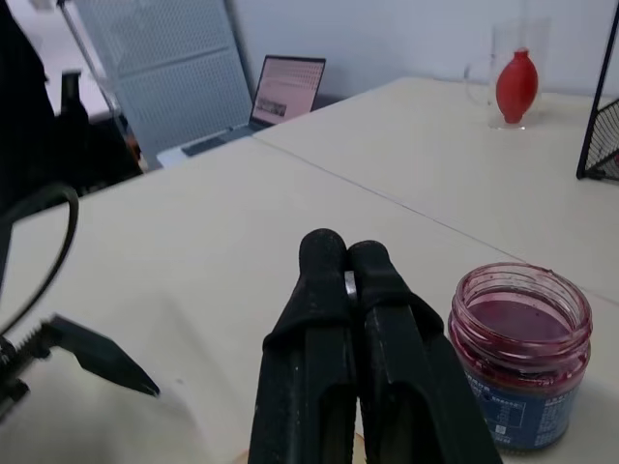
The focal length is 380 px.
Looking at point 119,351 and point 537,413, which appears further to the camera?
point 119,351

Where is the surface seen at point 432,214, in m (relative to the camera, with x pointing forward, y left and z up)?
(0.369, -0.124, 0.019)

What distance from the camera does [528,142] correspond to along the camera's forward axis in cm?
46.0

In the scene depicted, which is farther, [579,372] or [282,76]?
[282,76]

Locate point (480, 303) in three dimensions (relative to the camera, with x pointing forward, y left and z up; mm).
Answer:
(181, -84, -33)

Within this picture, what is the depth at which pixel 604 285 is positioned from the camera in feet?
0.852

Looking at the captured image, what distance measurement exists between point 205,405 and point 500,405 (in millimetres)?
167

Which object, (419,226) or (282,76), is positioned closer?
(419,226)

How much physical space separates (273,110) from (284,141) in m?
0.549

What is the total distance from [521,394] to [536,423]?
22 millimetres

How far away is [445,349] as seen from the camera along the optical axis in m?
0.066

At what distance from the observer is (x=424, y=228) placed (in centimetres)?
35.4

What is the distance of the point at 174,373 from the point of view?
0.859 ft

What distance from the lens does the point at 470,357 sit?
16.3 centimetres

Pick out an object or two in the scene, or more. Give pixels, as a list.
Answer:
- jam (520, 328)

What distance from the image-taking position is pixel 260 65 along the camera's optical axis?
1371 mm

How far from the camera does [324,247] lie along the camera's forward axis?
9.5cm

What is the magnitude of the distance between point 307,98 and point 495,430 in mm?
932
